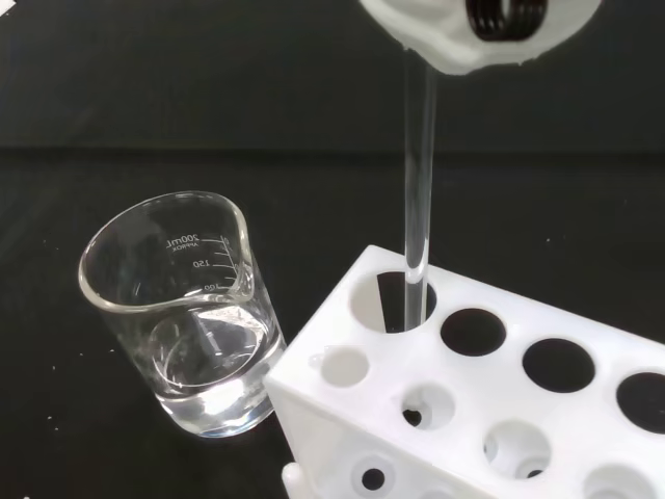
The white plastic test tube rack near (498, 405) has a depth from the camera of 19.2 centimetres.
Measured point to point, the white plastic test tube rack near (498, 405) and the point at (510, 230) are 18.7 centimetres apart.
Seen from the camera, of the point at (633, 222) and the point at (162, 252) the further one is the point at (633, 222).
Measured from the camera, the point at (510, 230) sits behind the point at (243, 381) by 8.8 centimetres.
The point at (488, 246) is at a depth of 35.5 centimetres.
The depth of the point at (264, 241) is 38.6 centimetres.
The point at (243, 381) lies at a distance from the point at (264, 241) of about 12.8 centimetres.
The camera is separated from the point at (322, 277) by 35.9 centimetres.
